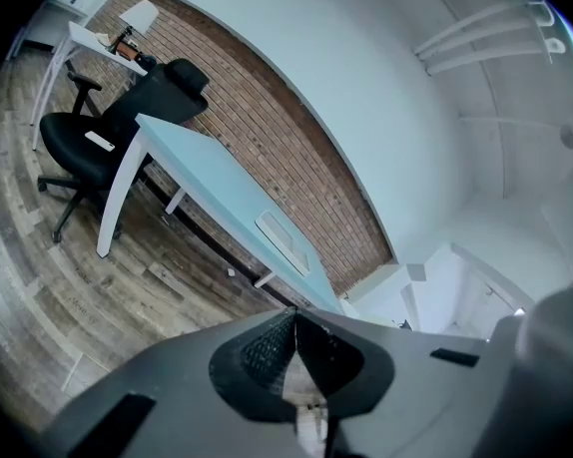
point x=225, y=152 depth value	40.4 in
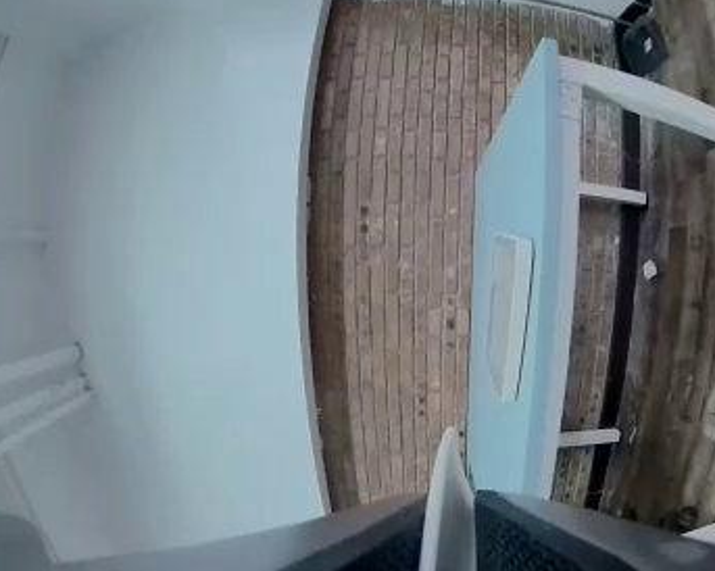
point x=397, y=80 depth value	53.3 in
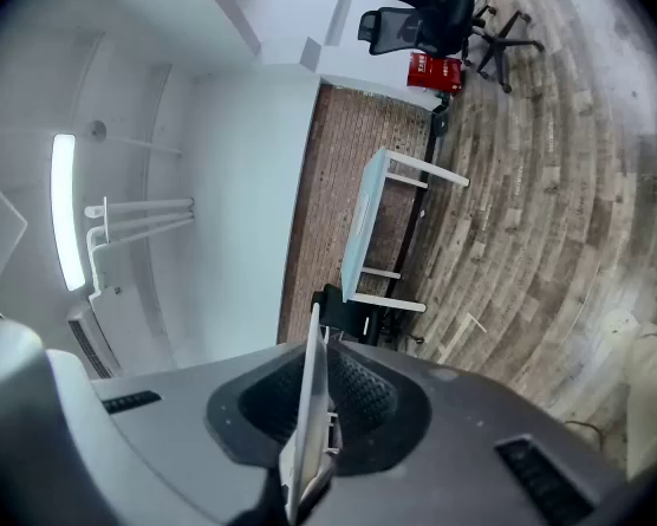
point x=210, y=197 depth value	77.7 in
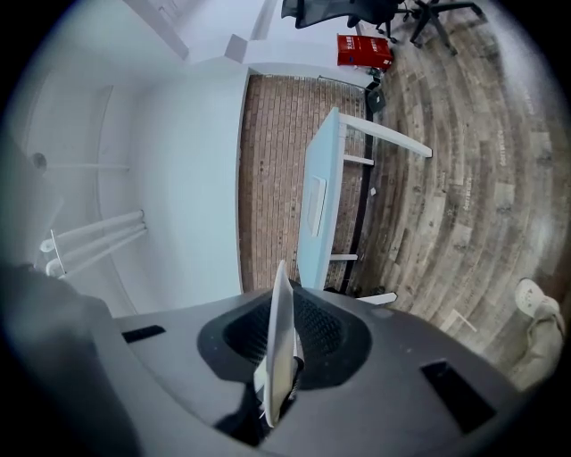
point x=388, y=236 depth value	43.7 in
